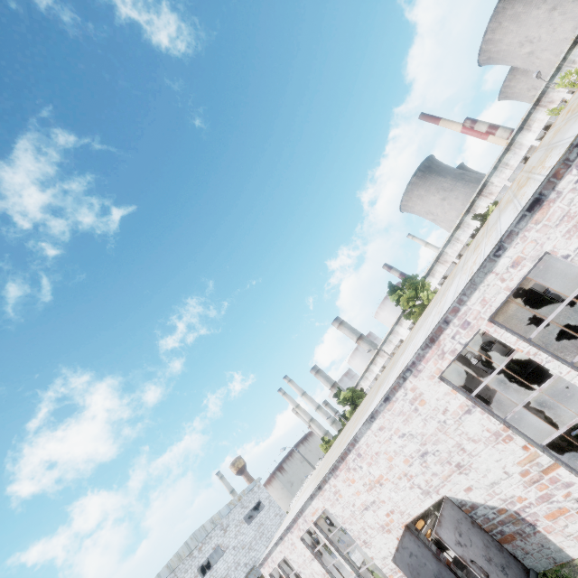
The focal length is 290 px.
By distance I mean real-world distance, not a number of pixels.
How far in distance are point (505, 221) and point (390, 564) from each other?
39.3 feet

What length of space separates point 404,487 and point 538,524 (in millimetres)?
3224

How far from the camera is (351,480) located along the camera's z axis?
1037 centimetres

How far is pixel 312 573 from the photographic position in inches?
544

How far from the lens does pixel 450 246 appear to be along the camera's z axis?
1441 inches

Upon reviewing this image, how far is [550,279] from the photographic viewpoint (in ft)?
80.3

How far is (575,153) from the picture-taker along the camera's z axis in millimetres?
4805

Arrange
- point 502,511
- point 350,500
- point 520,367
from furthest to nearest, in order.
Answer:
point 520,367 > point 350,500 > point 502,511

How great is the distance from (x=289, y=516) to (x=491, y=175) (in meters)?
37.5

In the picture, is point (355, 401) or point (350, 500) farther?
point (355, 401)

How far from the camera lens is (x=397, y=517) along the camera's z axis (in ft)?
31.0

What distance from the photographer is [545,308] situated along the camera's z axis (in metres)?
15.0

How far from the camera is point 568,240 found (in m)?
5.14

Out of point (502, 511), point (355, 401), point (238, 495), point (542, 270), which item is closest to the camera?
point (502, 511)

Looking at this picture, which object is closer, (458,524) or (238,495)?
(458,524)

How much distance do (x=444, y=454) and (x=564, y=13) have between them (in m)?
129

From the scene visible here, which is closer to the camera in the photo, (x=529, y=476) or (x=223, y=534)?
(x=529, y=476)

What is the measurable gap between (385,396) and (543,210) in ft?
19.4

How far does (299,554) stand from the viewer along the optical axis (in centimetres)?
1412

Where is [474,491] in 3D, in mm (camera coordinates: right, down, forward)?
(4824, 5270, 7512)

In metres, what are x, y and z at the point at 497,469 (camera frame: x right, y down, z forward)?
(5.04, 4.36, 6.99)

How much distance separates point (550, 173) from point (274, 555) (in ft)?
67.9

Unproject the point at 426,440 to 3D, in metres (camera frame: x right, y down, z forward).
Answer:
(3.81, 4.19, 8.00)
